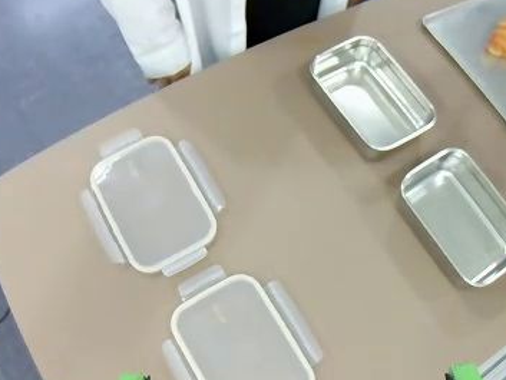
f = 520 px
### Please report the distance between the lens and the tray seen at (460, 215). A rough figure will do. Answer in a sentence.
Looking through the camera, the tray seen at (460, 215) is about 29 inches away.

